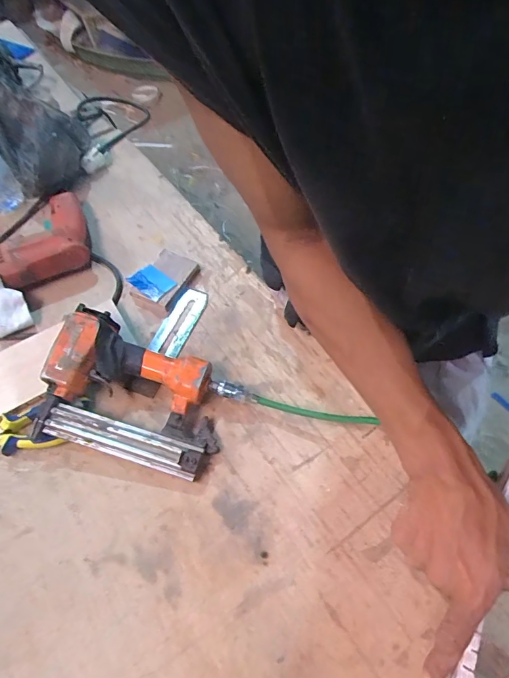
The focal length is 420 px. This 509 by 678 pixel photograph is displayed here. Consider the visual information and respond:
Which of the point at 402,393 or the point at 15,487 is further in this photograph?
the point at 15,487

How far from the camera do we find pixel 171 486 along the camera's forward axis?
482mm

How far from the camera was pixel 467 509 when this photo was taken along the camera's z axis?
1.069 feet

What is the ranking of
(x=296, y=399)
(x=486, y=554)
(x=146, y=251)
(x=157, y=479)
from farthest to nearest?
1. (x=146, y=251)
2. (x=296, y=399)
3. (x=157, y=479)
4. (x=486, y=554)

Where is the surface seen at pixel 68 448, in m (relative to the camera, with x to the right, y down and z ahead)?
(-0.225, 0.132, 0.507)

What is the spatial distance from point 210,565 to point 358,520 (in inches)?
6.55

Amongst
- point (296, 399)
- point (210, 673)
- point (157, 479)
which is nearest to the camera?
point (210, 673)

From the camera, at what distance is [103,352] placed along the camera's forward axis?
507 mm

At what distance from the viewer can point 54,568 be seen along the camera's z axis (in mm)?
445

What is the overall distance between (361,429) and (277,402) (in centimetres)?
10.8

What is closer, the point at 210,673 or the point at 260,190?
the point at 260,190

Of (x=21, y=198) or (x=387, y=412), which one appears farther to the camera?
(x=21, y=198)

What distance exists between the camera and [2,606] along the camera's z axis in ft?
1.42

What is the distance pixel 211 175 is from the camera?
194.6cm

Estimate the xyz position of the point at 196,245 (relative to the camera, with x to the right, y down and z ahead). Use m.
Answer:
(-0.094, -0.151, 0.673)

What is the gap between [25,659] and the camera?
407 millimetres

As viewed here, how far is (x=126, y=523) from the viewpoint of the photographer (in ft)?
1.53

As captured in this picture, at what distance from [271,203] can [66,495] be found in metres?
0.40

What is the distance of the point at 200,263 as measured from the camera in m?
0.65

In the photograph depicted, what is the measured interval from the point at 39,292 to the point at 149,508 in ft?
1.16

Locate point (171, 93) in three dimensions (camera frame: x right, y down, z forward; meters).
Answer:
(-0.463, -1.378, 2.350)

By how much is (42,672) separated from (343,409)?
412mm

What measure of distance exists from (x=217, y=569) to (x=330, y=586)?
0.12 metres
